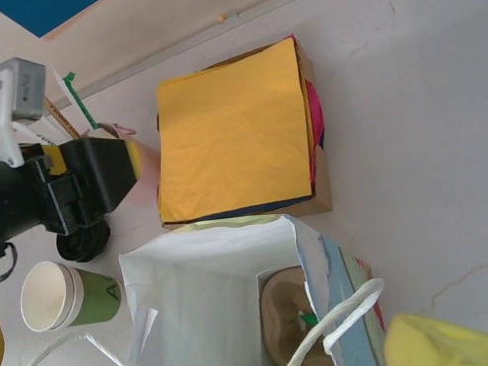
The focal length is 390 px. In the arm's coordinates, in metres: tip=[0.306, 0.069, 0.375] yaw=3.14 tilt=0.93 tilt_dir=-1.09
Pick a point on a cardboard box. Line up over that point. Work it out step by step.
Cardboard box: at (323, 176)
Going straight down, the gripper lands at: (353, 327)
Error right in the picture ≈ -0.038 m
Error up in the picture ≈ 0.159 m
Picture right, in the arm's axes = (cos(yaw), sin(yaw)) = (cos(3.14), sin(3.14)) = (-1.000, 0.002)
Picture up, in the arm's axes = (-sin(yaw), cos(yaw)) = (-0.002, -1.000)
Move = error right × picture right + error up × picture up = -0.038 × (-1.000, 0.002) + 0.159 × (-0.002, -1.000) = (0.038, -0.159) m
Goal = tip + move = (0.306, 0.069) + (0.038, -0.159) = (0.344, -0.090) m
Distance to move = √(0.038² + (-0.159)²) = 0.163 m
Lined up before moving (within 0.02 m)? 0.163 ≥ 0.02, so no
